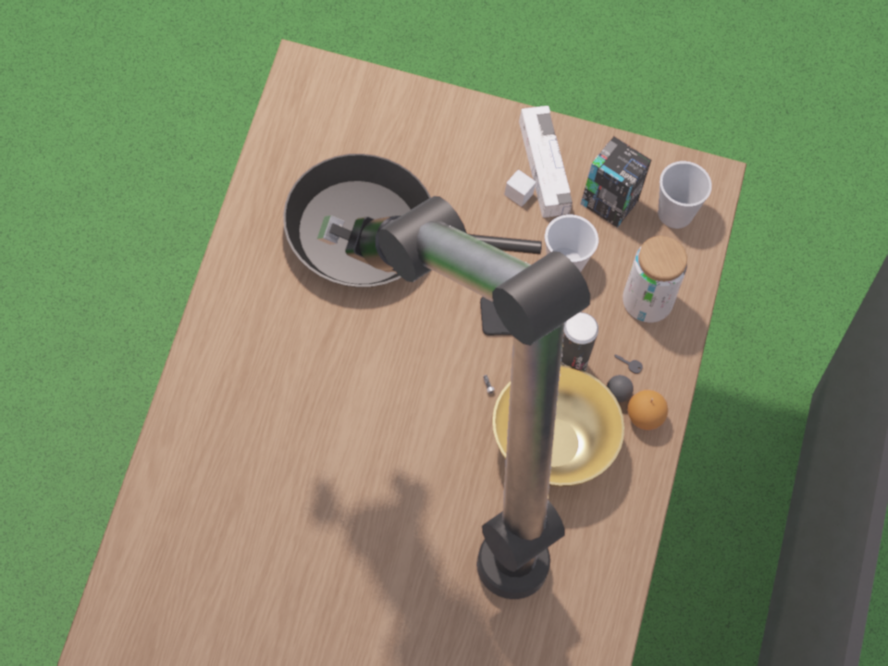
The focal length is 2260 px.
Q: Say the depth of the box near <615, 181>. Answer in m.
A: 3.52 m
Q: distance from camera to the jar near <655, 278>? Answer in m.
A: 3.42 m
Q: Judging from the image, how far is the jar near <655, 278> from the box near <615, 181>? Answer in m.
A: 0.19 m
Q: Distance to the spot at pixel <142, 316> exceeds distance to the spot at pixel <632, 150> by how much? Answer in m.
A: 0.74 m
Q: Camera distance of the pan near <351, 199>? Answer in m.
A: 3.59 m
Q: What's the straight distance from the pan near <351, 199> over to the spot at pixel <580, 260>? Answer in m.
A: 0.38 m
